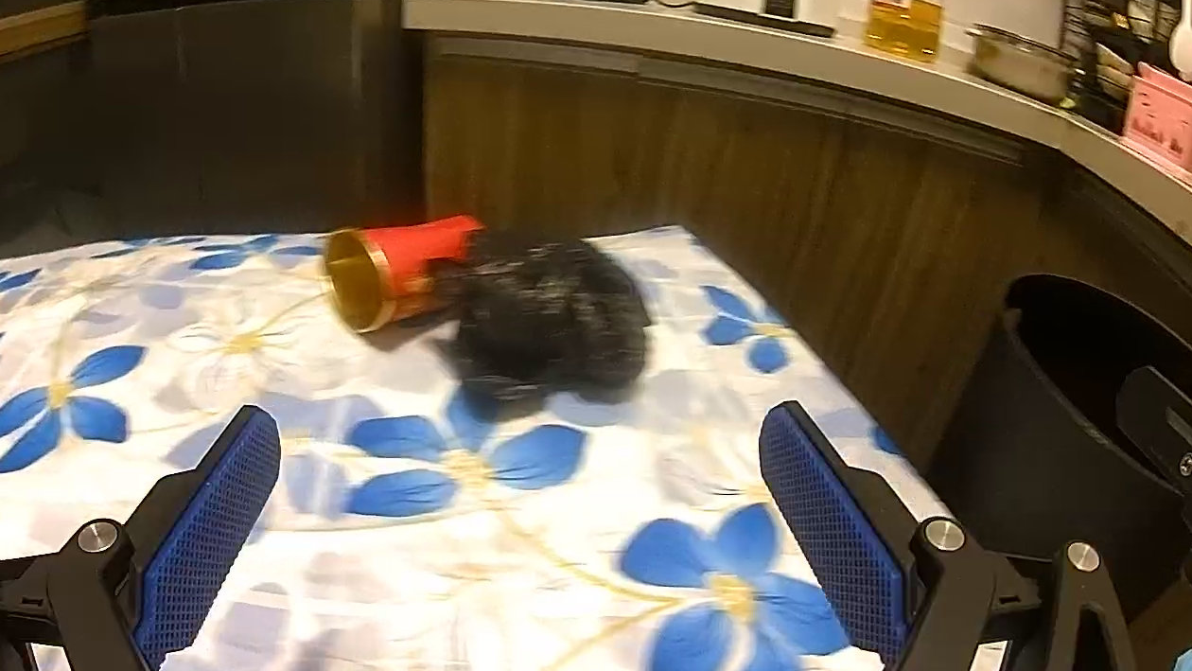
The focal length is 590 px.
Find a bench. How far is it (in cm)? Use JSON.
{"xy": [429, 581], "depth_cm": 18.0}
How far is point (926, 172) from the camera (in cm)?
66.5
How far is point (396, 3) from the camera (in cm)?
78.2
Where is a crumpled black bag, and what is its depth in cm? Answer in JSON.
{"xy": [556, 321], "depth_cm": 26.4}
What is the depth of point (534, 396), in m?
0.278
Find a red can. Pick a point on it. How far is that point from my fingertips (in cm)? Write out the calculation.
Where the fingertips would meet: pixel (517, 405), depth ~ 13.1 cm
Red can: pixel (397, 273), depth ~ 29.2 cm
Forward = object depth - fingertip depth = 29.2 - 13.1 = 16.1 cm
Right of the fingertips ~ -6.1 cm
Down from the fingertips ~ -2.4 cm
Total distance = sqrt(forward**2 + right**2 + down**2) = sqrt(16.1**2 + (-6.1)**2 + (-2.4)**2) = 17.4 cm
